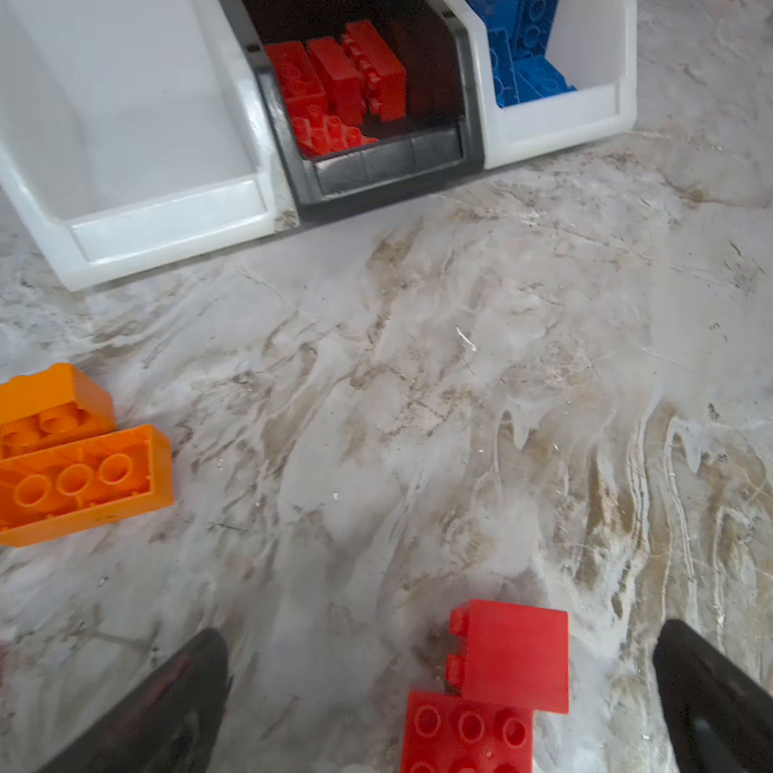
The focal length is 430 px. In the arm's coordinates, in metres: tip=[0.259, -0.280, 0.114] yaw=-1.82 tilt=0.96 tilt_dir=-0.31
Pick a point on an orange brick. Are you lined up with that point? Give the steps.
Orange brick: pixel (46, 409)
Spot straight below the gripper: (416, 658)
Error right in the image ≈ -0.162 m
Error up in the image ≈ 0.090 m
Image right, in the arm's axes = (cos(yaw), sin(yaw)) = (cos(-1.82), sin(-1.82)) = (-0.247, -0.969)
Image up, in the arm's axes = (-sin(yaw), cos(yaw)) = (0.969, -0.247)
Move = error right × image right + error up × image up = -0.162 × (-0.247, -0.969) + 0.090 × (0.969, -0.247) = (0.127, 0.135) m
Goal = tip + move = (0.259, -0.280) + (0.127, 0.135) = (0.386, -0.145) m
Length of the move = √(0.127² + 0.135²) = 0.185 m
Lined up (within 0.02 m)? 0.185 ≥ 0.02, so no
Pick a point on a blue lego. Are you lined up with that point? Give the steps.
Blue lego: pixel (540, 82)
Spot straight below the gripper: (416, 658)
Error right in the image ≈ 0.086 m
Error up in the image ≈ 0.353 m
Image right, in the arm's axes = (cos(yaw), sin(yaw)) = (cos(-1.82), sin(-1.82)) = (-0.247, -0.969)
Image up, in the arm's axes = (-sin(yaw), cos(yaw)) = (0.969, -0.247)
Move = error right × image right + error up × image up = 0.086 × (-0.247, -0.969) + 0.353 × (0.969, -0.247) = (0.321, -0.171) m
Goal = tip + move = (0.259, -0.280) + (0.321, -0.171) = (0.580, -0.451) m
Length of the move = √(0.321² + (-0.171)²) = 0.364 m
Lined up (within 0.02 m)? 0.364 ≥ 0.02, so no
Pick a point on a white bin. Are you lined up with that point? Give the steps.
White bin: pixel (119, 127)
Spot straight below the gripper: (416, 658)
Error right in the image ≈ -0.211 m
Error up in the image ≈ 0.305 m
Image right, in the arm's axes = (cos(yaw), sin(yaw)) = (cos(-1.82), sin(-1.82)) = (-0.247, -0.969)
Image up, in the arm's axes = (-sin(yaw), cos(yaw)) = (0.969, -0.247)
Move = error right × image right + error up × image up = -0.211 × (-0.247, -0.969) + 0.305 × (0.969, -0.247) = (0.348, 0.129) m
Goal = tip + move = (0.259, -0.280) + (0.348, 0.129) = (0.607, -0.151) m
Length of the move = √(0.348² + 0.129²) = 0.371 m
Lined up (within 0.02 m)? 0.371 ≥ 0.02, so no
